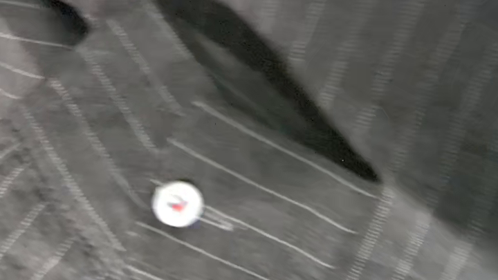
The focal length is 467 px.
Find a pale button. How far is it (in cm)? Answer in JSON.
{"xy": [175, 203], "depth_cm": 13.1}
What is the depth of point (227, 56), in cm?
14.6
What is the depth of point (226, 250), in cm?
13.6
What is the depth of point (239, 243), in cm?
13.6
